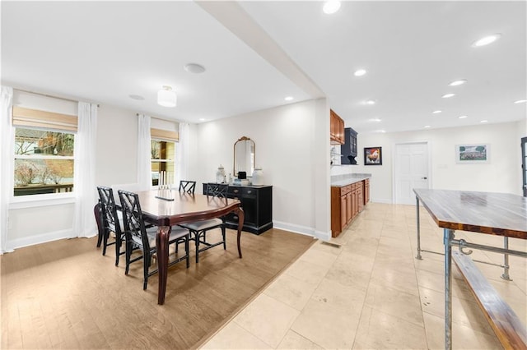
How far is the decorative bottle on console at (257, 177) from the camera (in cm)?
391.4
